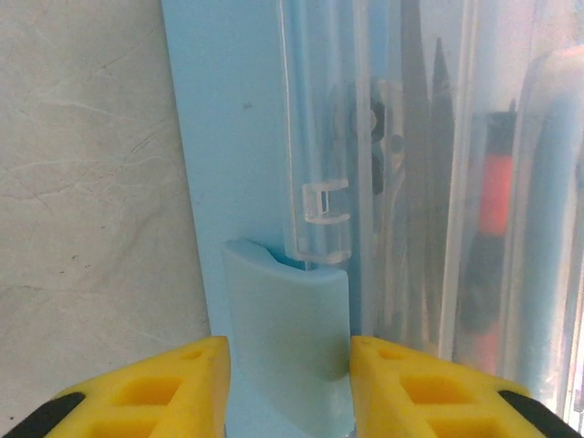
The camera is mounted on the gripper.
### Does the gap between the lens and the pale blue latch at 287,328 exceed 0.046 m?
yes

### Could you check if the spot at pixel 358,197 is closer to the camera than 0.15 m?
yes

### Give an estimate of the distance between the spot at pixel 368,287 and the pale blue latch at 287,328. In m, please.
0.026 m

